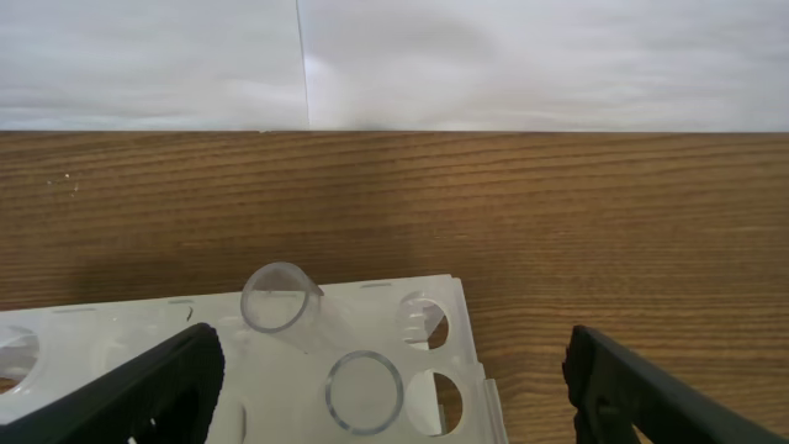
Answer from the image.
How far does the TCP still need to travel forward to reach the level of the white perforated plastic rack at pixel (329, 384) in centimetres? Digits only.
1.2

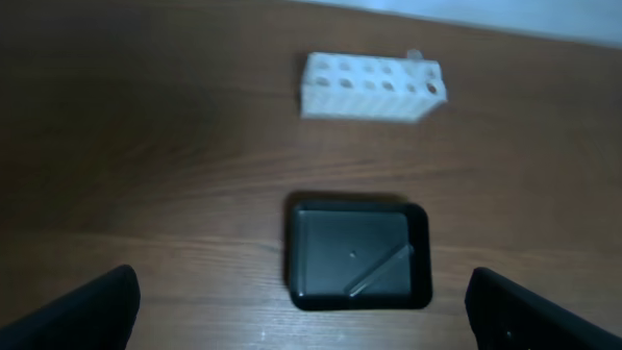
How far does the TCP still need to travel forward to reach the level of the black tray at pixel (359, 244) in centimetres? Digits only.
30.2

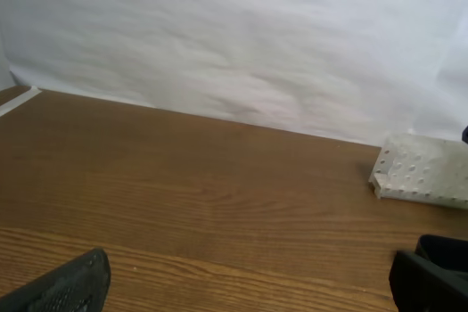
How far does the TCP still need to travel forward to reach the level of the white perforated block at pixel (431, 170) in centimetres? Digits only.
33.6

